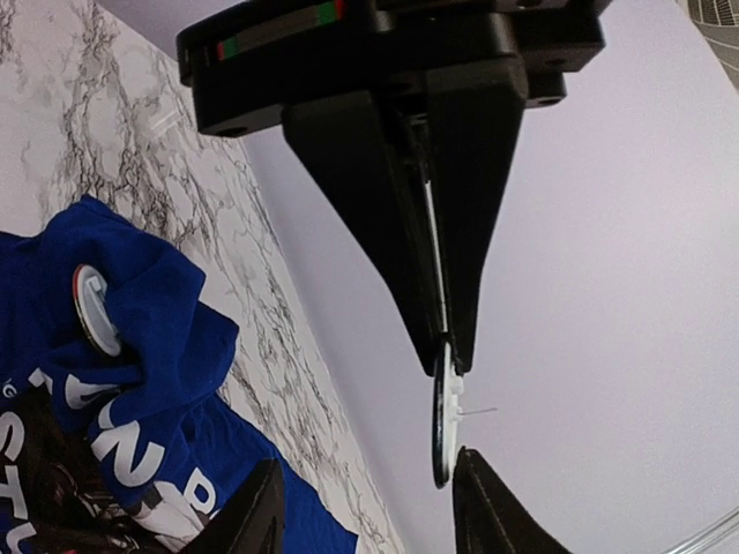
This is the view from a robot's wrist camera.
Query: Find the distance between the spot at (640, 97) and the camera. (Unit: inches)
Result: From the lens, the spot at (640, 97) is about 21.4 in away.
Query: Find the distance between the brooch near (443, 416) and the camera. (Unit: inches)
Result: From the lens, the brooch near (443, 416) is about 3.6 in away.
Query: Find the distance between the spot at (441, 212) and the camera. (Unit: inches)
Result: From the lens, the spot at (441, 212) is about 3.1 in away.
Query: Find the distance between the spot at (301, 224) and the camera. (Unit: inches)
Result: From the lens, the spot at (301, 224) is about 26.0 in away.
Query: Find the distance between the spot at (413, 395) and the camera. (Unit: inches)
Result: From the lens, the spot at (413, 395) is about 24.0 in away.
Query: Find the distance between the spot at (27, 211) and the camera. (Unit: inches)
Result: From the lens, the spot at (27, 211) is about 7.9 in away.
